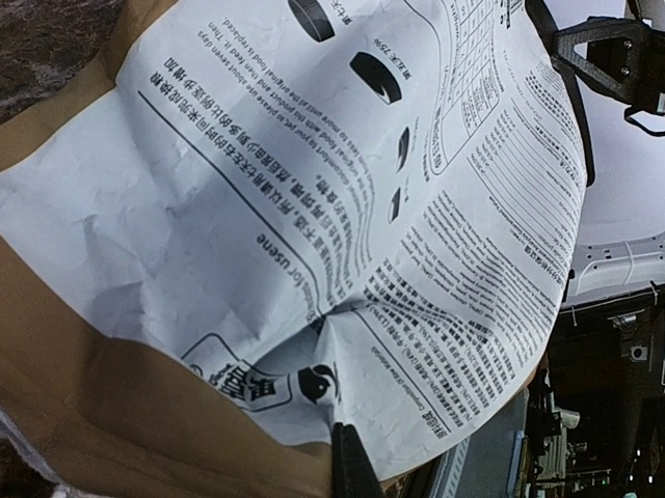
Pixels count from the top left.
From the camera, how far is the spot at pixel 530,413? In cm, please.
288.6 centimetres.
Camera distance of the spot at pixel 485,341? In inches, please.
5.4 inches.
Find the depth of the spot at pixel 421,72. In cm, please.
11.9 centimetres.
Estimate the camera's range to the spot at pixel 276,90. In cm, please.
10.3 centimetres.
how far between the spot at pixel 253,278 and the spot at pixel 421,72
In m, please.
0.096 metres.
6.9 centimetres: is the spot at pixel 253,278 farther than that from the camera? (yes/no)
Yes.
